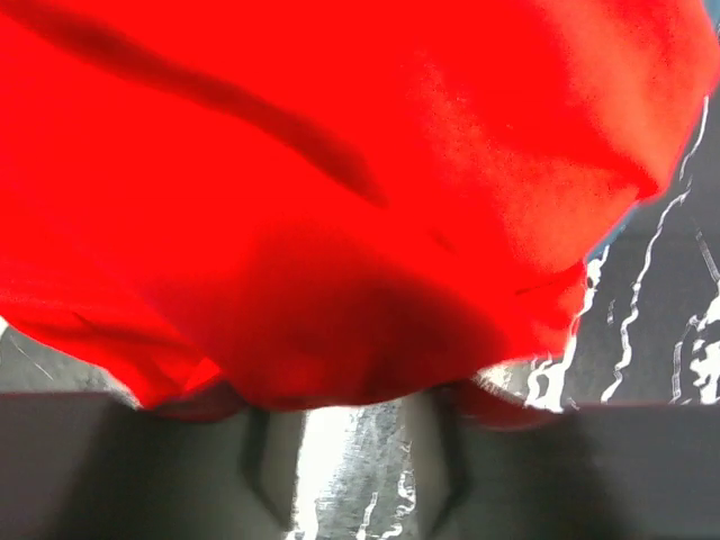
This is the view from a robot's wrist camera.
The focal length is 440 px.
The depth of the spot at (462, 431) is 2.5 inches.
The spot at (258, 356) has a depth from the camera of 4.2 inches.
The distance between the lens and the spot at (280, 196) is 4.5 inches.
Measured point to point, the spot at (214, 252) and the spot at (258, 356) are 1.2 inches apart.
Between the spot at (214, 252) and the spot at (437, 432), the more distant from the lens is the spot at (214, 252).
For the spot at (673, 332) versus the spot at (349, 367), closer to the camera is the spot at (349, 367).
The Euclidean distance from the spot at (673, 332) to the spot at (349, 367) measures 8.5 inches.
